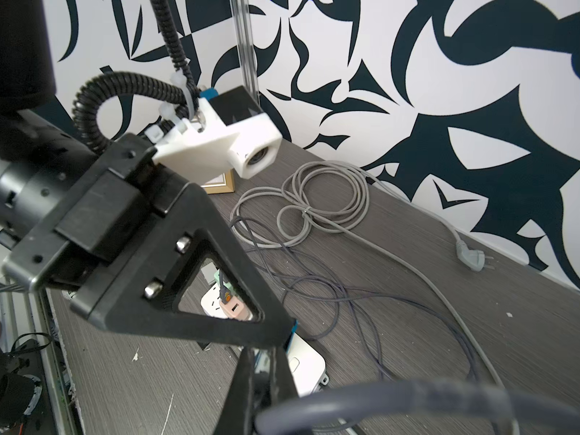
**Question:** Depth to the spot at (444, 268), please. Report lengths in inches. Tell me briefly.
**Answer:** Along the camera's viewing axis, the spot at (444, 268) is 18.0 inches out.

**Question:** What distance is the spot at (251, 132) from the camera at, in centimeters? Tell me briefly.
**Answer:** The spot at (251, 132) lies at roughly 13.2 centimeters from the camera.

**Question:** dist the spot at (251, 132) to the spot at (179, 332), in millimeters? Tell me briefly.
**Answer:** The 3D distance between the spot at (251, 132) and the spot at (179, 332) comes to 97 millimeters.

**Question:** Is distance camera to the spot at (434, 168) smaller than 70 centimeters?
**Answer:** Yes

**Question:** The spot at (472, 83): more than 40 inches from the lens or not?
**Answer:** No

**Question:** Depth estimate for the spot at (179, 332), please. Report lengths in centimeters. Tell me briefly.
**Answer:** In this image, the depth of the spot at (179, 332) is roughly 8.8 centimeters.

